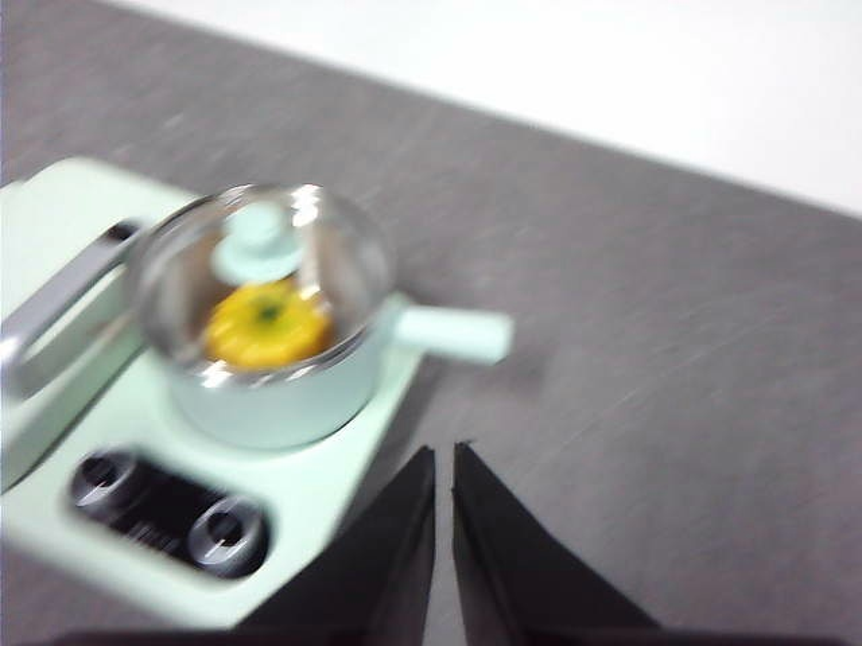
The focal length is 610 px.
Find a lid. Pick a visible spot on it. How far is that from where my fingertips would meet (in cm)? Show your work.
Where the fingertips would meet: pixel (446, 466), depth ~ 12.3 cm
Lid: pixel (252, 234), depth ~ 34.5 cm
Ahead = object depth - fingertip depth = 34.5 - 12.3 = 22.2 cm
Right of the fingertips ~ -10.8 cm
Down from the fingertips ~ -7.9 cm
Straight-line distance = sqrt(ahead**2 + right**2 + down**2) = sqrt(22.2**2 + (-10.8)**2 + (-7.9)**2) = 25.9 cm
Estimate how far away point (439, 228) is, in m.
0.63
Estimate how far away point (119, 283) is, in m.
0.42
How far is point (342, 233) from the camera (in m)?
0.41
